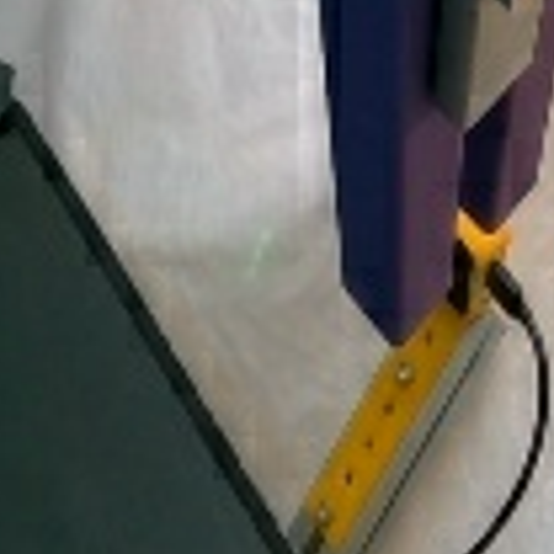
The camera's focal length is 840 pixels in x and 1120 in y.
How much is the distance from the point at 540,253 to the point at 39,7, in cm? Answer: 51.2 cm.
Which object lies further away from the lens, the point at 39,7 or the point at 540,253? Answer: The point at 39,7.
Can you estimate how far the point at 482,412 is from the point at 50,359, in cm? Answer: 26.1 cm.
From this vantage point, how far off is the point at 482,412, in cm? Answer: 49.0 cm.
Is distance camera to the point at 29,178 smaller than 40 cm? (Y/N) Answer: N.
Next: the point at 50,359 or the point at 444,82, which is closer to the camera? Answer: The point at 444,82.
